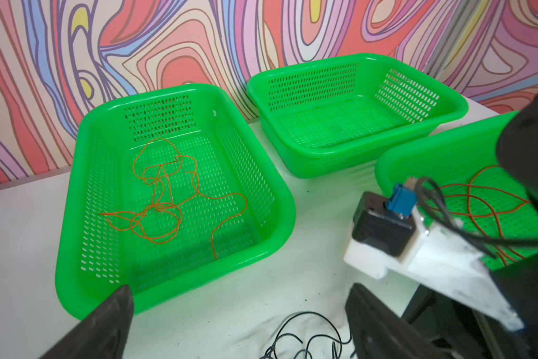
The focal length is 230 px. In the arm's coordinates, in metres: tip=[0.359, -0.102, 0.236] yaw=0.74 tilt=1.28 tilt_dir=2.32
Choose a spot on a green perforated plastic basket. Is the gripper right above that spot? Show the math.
Green perforated plastic basket: pixel (446, 157)
Going straight down, the gripper lands: below the picture
Offset right in the picture ≈ 0.335 m
Offset up in the picture ≈ 0.242 m
Picture right, in the arm's axes = (cos(yaw), sin(yaw)) = (cos(0.74), sin(0.74)) = (0.738, 0.674)
Picture up, in the arm's axes = (-sin(yaw), cos(yaw)) = (-0.674, 0.738)
Move = offset right · picture right + offset up · picture up = 0.335 · (0.738, 0.674) + 0.242 · (-0.674, 0.738) = (0.084, 0.404) m
New position = tip + move = (0.359, -0.102) + (0.084, 0.404) = (0.443, 0.302) m
Length of the move = √(0.084² + 0.404²) = 0.413 m
Lined up (within 0.02 m)? 0.413 ≥ 0.02, so no
